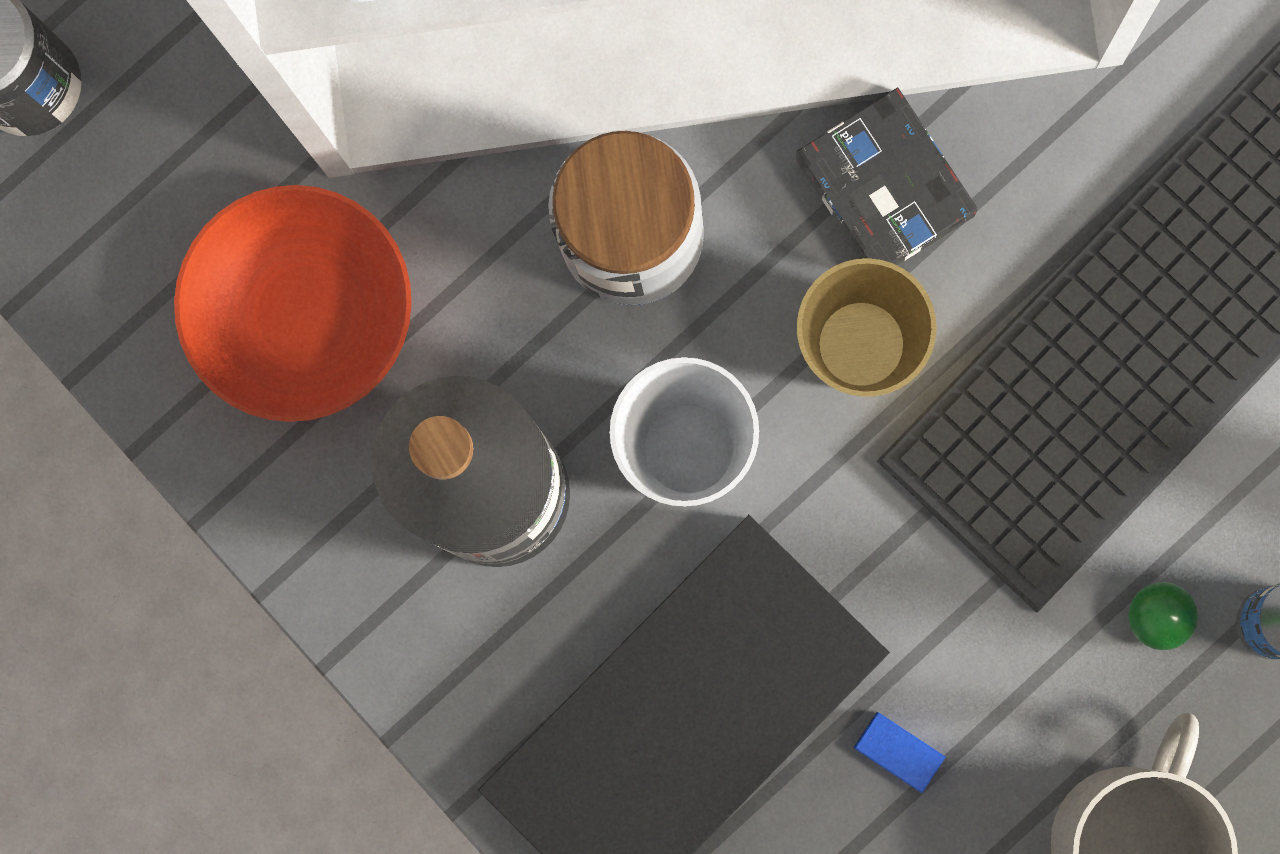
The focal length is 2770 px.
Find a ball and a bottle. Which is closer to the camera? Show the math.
Ball: pixel (1163, 616), depth ≈ 160.0 cm
Bottle: pixel (470, 472), depth ≈ 137.7 cm
Comparison: 137.7 < 160.0
Closer: bottle
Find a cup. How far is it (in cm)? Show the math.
Pixel: (866, 327)
Edge pixels: (797, 333), (935, 321)
Size in the image = √((935 − 797)² + (333 − 321)²) = 139 px
True size ≈ 8.0 cm
Depth = focal length × true size ÷ size in the image = 2770 × 8.0 ÷ 139 = 159.4 cm
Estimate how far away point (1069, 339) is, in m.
1.64
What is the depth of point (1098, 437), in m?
1.64
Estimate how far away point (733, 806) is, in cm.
160.3
